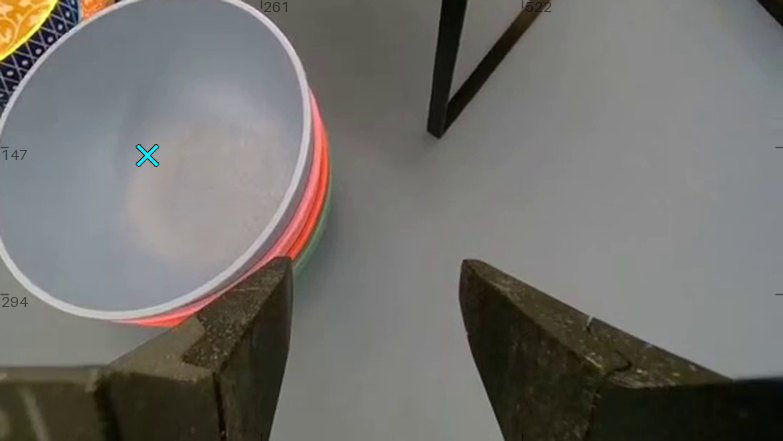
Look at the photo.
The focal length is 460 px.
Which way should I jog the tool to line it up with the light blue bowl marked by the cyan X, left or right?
Left.

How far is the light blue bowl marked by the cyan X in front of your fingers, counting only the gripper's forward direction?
156 mm.

